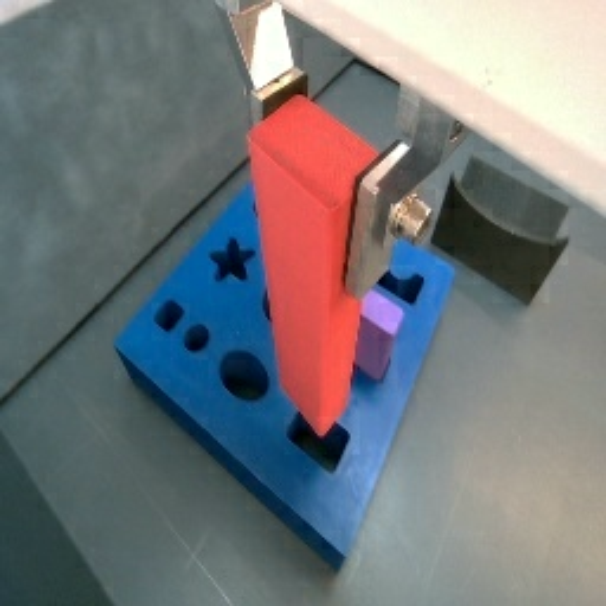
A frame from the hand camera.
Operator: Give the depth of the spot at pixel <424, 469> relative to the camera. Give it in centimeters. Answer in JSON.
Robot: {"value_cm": 32.1}
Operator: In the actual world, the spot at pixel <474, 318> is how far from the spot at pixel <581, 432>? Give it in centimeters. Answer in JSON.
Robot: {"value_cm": 12.0}
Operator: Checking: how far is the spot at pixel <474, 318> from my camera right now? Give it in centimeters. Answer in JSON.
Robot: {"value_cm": 39.7}
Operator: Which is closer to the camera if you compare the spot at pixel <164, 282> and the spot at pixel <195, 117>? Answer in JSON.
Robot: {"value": "spot at pixel <164, 282>"}
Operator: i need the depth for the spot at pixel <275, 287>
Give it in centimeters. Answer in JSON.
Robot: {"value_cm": 18.0}
